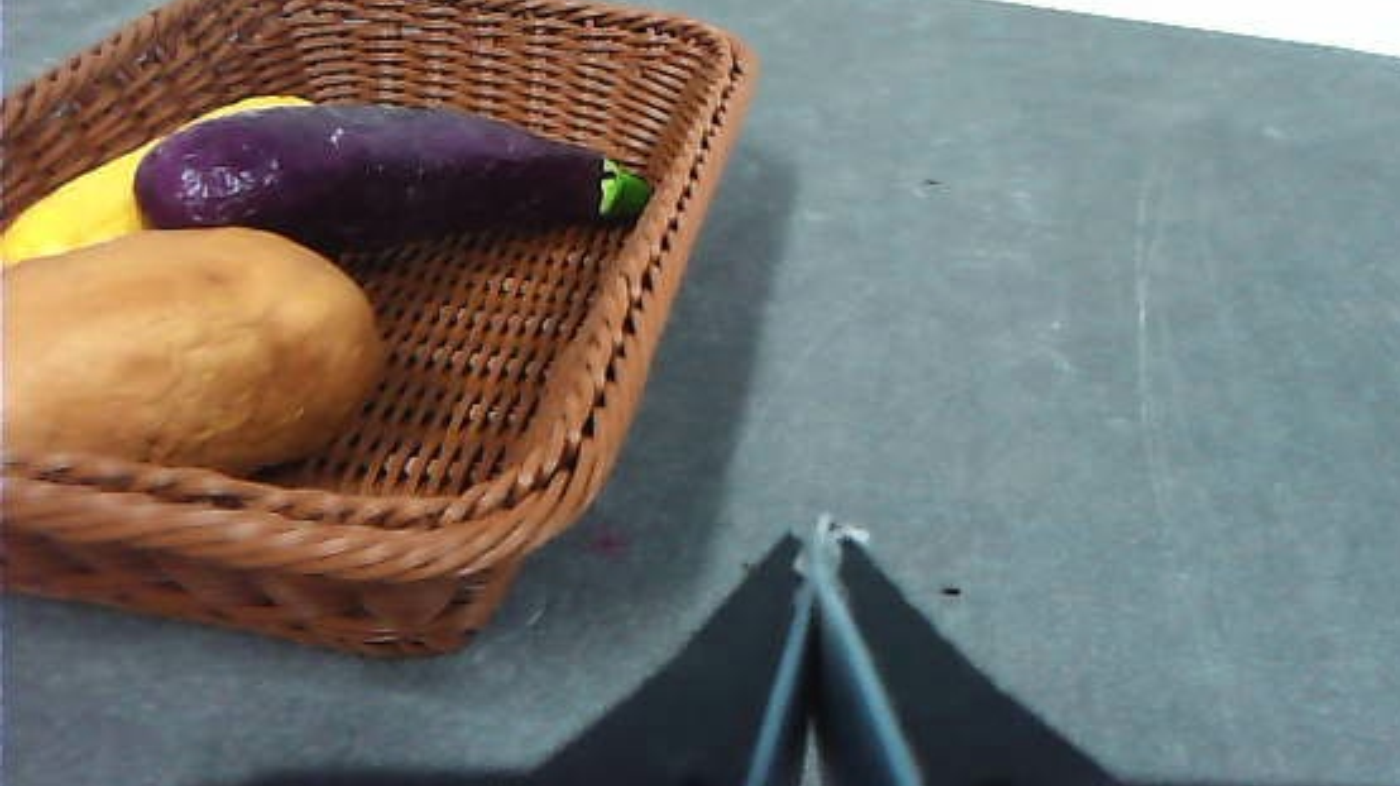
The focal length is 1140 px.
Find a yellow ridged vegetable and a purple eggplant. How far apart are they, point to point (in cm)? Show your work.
Yellow ridged vegetable: at (92, 208), depth ~ 26.9 cm
Purple eggplant: at (339, 178), depth ~ 28.7 cm
Difference in the image plane ~ 5.1 cm
Depth difference = 28.7 - 26.9 = 1.8 cm
Straight-line distance = sqrt(difference in the image plane**2 + depth difference**2) = sqrt(5.1**2 + 1.8**2) = 5.4 cm
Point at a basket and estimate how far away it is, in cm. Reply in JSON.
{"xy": [385, 544], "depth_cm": 19.7}
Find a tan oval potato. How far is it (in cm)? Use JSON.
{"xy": [211, 347], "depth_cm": 23.1}
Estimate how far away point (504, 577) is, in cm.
24.6
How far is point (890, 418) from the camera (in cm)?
34.8
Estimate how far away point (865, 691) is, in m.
0.093
